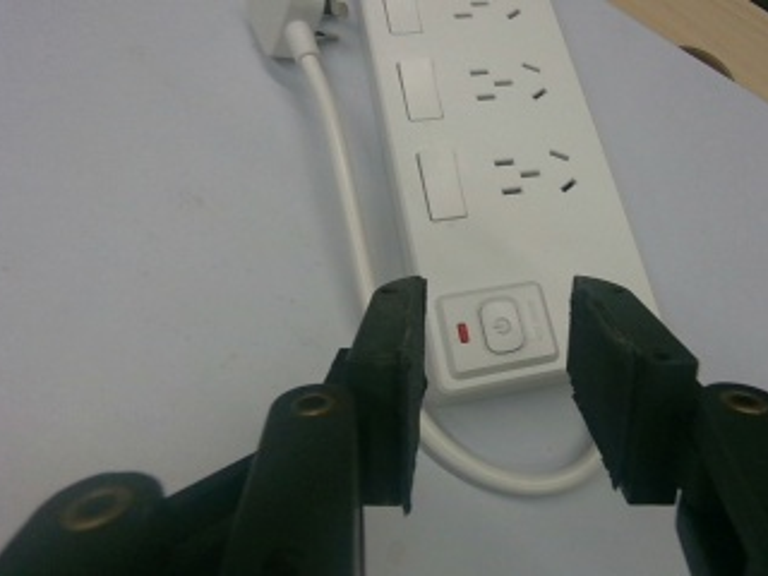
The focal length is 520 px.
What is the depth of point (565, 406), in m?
0.198
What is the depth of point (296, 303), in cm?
19.8
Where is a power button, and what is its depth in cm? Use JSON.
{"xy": [500, 318], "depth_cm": 17.9}
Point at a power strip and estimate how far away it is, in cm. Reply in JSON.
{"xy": [507, 198], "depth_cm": 19.7}
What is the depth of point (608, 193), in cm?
20.4
